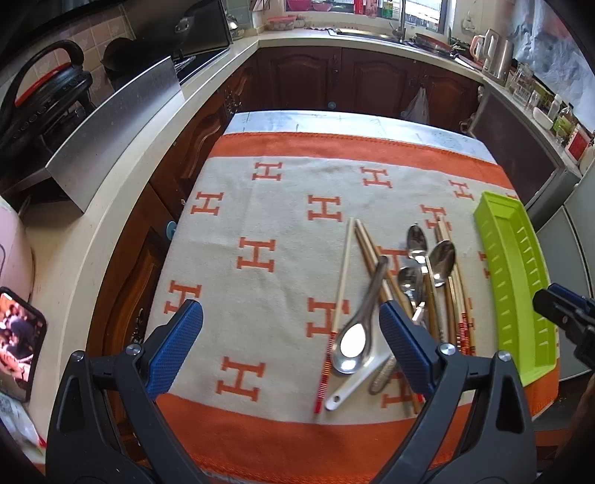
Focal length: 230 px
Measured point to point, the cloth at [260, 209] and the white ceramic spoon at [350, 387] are 25.3 cm apart.
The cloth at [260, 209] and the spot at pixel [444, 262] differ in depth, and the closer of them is the spot at pixel [444, 262].
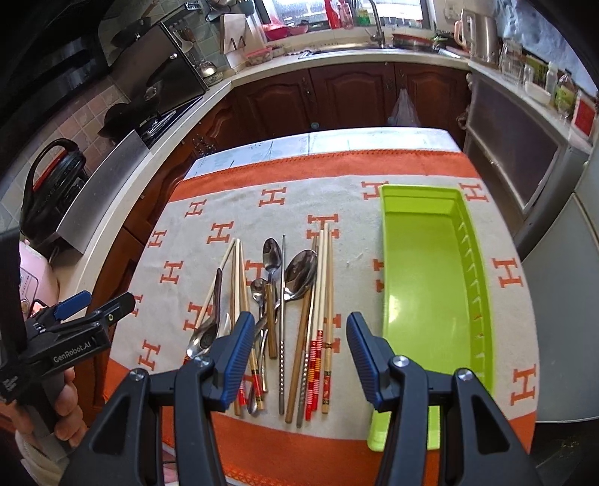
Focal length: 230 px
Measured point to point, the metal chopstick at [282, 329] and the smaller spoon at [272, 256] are 9.1 cm apart.
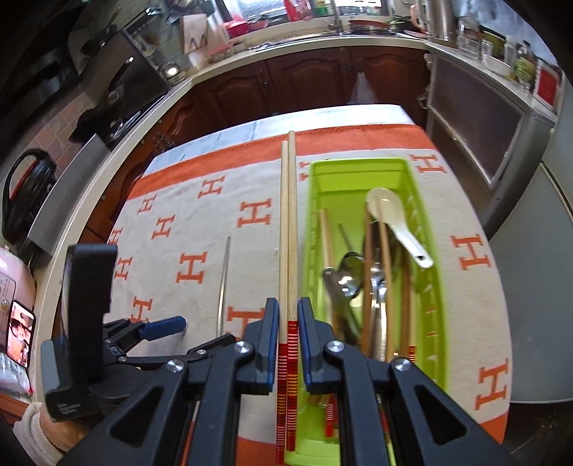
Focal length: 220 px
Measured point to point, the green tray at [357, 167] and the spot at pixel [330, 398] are 24.4 cm apart.
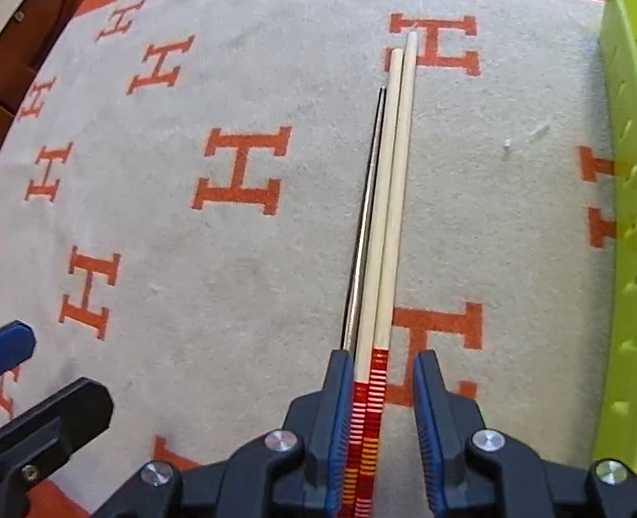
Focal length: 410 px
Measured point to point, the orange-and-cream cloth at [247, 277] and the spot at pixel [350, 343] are 5.3 cm apart.
